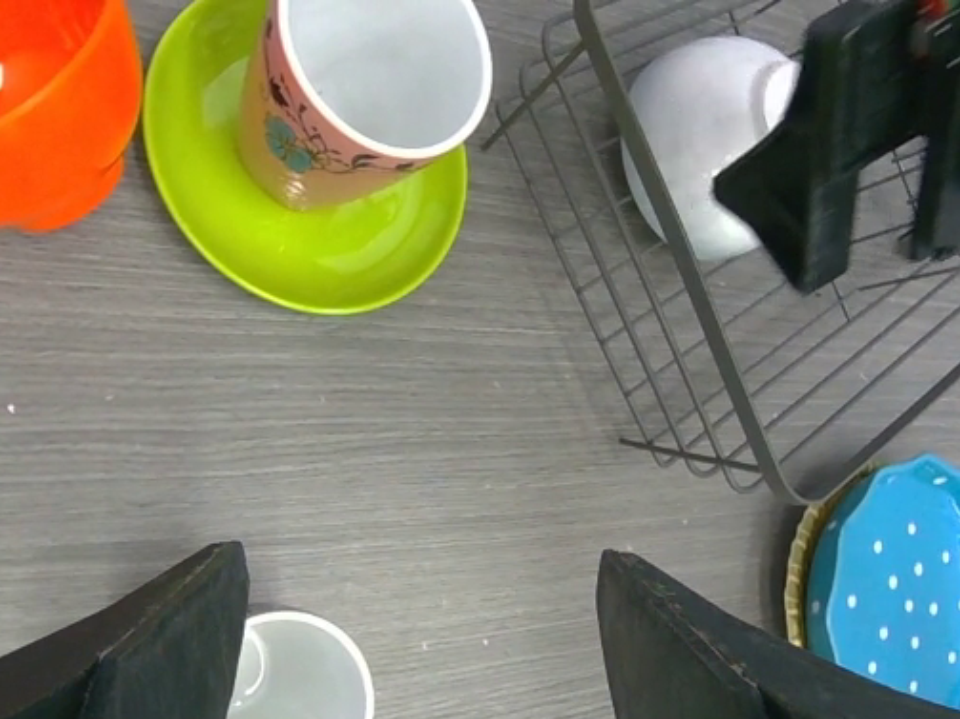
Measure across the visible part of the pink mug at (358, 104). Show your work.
True span ≈ 9.2 cm
Opposite edges: (243, 104), (487, 104)
Apparent span = 487 - 243 = 244 px
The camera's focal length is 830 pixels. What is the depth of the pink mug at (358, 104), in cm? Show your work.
Depth = focal length · true span / apparent span = 830 · 9.2 / 244 = 31.3 cm
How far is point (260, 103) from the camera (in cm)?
30.2
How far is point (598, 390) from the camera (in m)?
0.46
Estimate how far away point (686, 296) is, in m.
0.49
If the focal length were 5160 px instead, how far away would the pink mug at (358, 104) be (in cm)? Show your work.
Depth = focal length · true span / apparent span = 5160 · 9.2 / 244 = 194.6 cm
